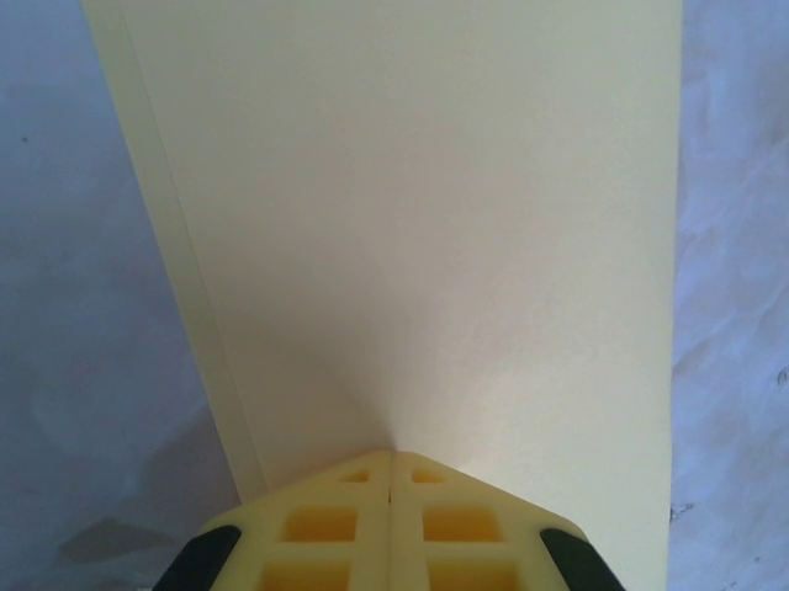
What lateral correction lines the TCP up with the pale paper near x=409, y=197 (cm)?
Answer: 0.3 cm right
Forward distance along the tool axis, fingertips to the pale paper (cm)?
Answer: 1.1 cm
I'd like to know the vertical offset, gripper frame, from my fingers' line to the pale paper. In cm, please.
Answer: 5.2 cm up
